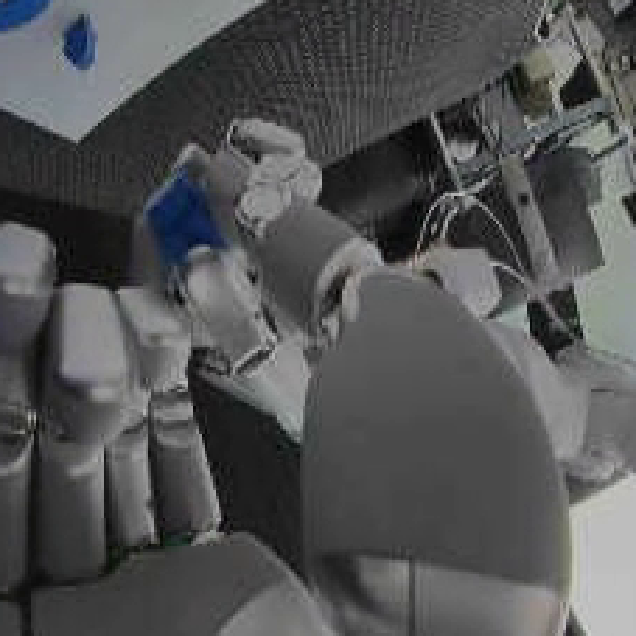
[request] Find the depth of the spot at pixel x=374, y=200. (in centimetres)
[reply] It's roughly 140.2 centimetres from the lens.
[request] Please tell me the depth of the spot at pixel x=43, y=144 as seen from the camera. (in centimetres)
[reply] 24.5 centimetres from the camera.
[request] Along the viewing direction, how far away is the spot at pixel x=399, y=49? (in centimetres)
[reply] Depth: 38.9 centimetres.
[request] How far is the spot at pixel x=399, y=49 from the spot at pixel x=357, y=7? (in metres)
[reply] Just about 0.115 metres.
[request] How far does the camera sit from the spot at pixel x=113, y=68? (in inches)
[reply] That's 8.7 inches.
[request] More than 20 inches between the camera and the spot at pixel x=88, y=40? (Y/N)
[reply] N
